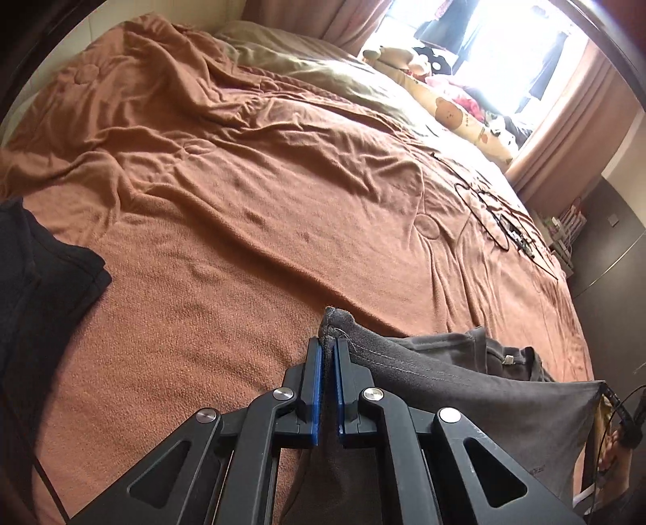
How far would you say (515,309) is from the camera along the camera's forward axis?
1.234 feet

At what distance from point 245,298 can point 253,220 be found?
0.336 ft

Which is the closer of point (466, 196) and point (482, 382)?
point (482, 382)

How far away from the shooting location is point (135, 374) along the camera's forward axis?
13.4cm

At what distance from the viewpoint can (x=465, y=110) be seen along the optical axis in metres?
1.080

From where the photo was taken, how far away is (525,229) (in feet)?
2.123

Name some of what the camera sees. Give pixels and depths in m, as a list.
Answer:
- brown bedspread (250, 210): 0.274 m
- dark grey T-shirt (505, 408): 0.157 m

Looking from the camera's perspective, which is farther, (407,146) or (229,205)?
(407,146)

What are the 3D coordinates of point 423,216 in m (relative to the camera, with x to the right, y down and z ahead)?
(0.177, -0.115, 0.411)

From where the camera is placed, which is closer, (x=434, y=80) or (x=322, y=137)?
(x=322, y=137)

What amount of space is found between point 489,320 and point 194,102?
23.86 inches

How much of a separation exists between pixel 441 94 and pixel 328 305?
156.7 cm

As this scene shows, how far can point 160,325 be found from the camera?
164 millimetres

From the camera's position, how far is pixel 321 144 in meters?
0.390

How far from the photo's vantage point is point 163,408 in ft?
0.430

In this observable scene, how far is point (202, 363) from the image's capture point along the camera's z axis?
0.163 m

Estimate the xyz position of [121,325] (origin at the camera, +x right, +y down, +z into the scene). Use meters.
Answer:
(-0.162, 0.036, 0.147)

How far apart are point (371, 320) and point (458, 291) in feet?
0.605
